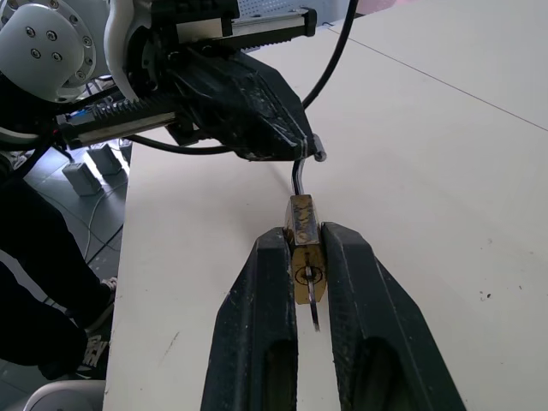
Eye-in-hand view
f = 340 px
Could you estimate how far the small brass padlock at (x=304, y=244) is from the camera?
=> ~91 mm
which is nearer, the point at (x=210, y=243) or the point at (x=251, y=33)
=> The point at (x=251, y=33)
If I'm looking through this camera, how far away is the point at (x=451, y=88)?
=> ~371 mm
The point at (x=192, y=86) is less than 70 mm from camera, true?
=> No
